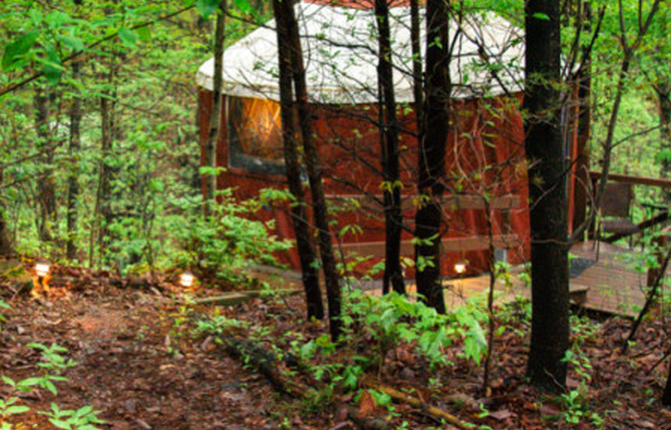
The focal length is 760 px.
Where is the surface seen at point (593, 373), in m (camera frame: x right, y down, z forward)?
(1.65, 1.04, 5.34)

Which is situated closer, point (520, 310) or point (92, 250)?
point (520, 310)

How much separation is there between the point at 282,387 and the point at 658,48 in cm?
305

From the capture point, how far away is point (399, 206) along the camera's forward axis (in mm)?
5729

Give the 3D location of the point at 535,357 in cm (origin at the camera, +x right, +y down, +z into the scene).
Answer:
(119, 87, 491)

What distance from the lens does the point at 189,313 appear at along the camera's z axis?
626 cm

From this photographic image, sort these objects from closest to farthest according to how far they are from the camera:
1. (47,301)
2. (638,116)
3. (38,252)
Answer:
(47,301) < (38,252) < (638,116)

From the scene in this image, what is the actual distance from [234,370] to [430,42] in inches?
103

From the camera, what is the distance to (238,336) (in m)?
5.76

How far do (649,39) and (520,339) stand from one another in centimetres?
239

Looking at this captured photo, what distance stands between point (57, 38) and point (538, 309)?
3.72 meters

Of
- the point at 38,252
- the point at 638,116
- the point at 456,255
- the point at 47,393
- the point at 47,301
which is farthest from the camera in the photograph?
the point at 638,116

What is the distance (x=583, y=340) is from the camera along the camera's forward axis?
20.3ft

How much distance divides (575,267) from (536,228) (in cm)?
467

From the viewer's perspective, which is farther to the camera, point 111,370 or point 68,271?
point 68,271

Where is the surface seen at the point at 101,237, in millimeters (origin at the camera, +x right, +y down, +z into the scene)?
(-3202, 309, 9925)

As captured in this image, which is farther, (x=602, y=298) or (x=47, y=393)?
(x=602, y=298)

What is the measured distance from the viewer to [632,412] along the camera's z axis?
4741mm

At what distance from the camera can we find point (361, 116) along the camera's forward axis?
5705 millimetres

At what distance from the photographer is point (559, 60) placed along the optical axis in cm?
461

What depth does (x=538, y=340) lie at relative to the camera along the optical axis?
192 inches

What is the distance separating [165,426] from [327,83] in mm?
5001

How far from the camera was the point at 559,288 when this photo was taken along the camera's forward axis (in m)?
4.83
